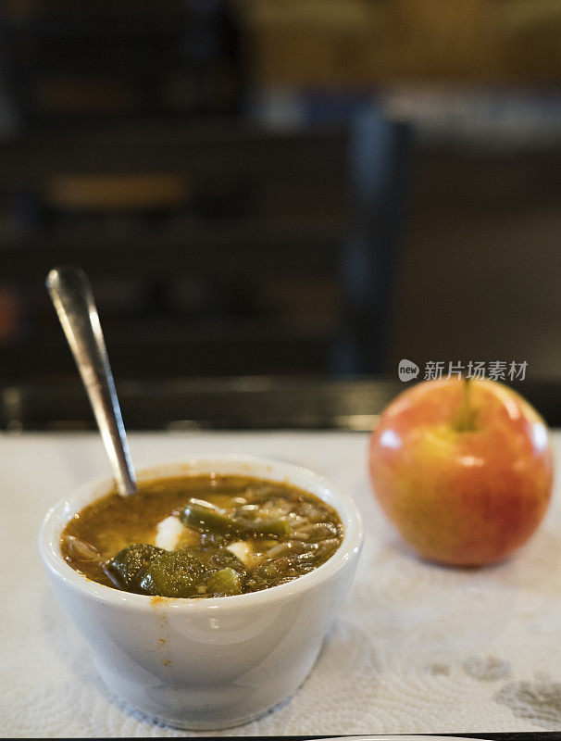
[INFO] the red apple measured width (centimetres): 8
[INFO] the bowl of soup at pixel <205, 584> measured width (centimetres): 10
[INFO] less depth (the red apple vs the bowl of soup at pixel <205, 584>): bowl of soup
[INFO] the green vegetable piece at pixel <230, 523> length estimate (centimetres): 4
